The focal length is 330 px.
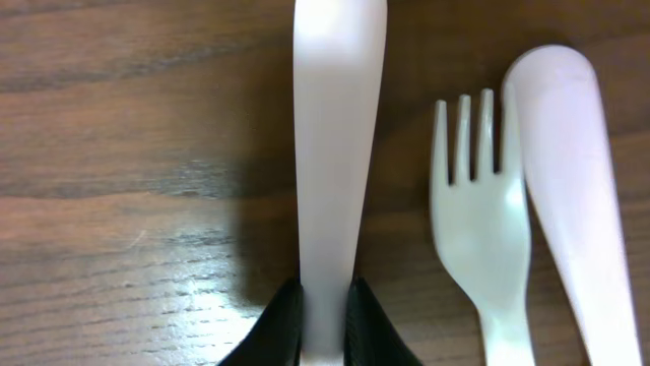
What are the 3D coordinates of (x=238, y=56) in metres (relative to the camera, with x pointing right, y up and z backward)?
(-0.022, 0.032, -0.085)

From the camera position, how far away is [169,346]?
0.332ft

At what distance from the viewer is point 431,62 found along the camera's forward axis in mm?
85

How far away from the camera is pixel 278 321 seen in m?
0.07

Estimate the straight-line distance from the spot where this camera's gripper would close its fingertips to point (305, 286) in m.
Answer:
0.007

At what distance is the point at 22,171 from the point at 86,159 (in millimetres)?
19

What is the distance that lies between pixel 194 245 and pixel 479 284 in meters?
0.08

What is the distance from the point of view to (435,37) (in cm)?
8.4

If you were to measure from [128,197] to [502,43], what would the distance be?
0.11m

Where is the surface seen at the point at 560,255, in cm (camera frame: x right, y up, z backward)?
(6.6, -2.1, -9.1)

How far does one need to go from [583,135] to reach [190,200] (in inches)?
4.16

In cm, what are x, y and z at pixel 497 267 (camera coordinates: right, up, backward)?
(4.9, -2.4, -9.2)

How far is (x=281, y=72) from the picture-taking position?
0.09 meters

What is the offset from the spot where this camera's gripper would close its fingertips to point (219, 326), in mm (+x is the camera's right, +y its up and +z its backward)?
(-31, -9, -5)

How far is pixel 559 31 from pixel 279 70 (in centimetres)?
7.3

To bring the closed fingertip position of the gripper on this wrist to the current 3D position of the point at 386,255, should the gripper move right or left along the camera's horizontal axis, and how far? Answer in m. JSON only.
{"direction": "right", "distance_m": 0.019}

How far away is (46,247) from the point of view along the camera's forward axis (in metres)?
0.10

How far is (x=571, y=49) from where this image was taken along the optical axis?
0.09 meters

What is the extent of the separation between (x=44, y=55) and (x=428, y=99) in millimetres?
101

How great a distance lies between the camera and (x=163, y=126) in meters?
0.09

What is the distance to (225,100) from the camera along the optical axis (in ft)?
0.28
